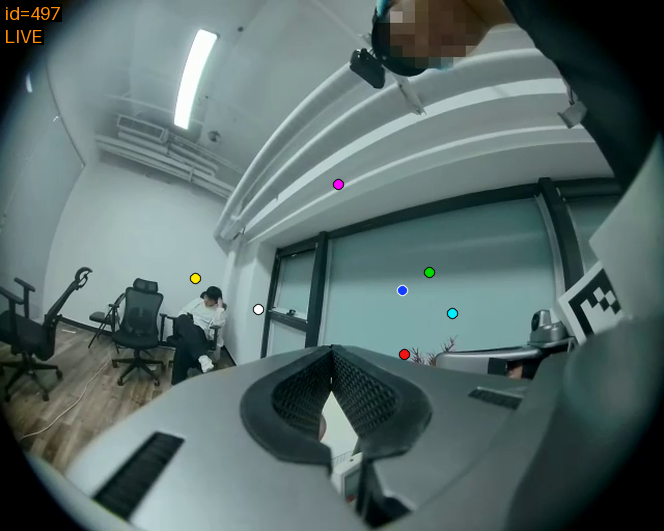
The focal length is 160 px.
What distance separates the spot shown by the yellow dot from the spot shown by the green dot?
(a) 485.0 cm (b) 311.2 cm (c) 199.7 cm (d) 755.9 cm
b
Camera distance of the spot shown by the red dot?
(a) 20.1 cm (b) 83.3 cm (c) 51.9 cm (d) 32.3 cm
b
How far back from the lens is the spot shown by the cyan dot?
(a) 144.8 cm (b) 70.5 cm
b
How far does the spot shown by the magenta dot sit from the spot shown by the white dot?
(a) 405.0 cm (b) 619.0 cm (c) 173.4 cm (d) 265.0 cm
c
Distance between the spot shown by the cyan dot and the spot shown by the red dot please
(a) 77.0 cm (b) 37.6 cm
b
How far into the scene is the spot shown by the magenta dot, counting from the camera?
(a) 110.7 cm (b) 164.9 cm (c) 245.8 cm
a
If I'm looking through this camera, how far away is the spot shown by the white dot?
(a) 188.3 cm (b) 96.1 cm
a
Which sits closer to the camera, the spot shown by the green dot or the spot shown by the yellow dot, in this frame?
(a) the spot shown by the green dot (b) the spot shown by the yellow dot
a
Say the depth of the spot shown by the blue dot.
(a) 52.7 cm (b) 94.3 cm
b
